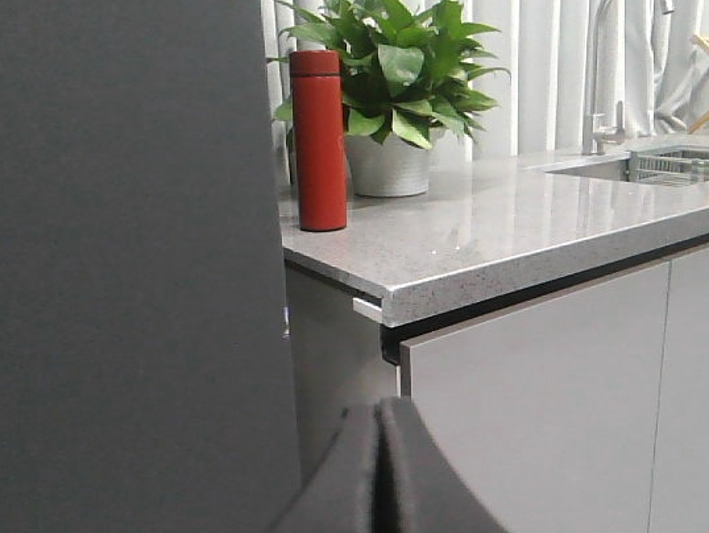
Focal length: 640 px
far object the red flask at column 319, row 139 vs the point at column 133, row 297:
the red flask at column 319, row 139
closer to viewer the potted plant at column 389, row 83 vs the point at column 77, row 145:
the point at column 77, row 145
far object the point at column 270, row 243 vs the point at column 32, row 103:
the point at column 270, row 243
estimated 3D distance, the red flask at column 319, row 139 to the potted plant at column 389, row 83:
19.5 centimetres
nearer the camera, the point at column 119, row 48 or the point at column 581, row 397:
the point at column 119, row 48
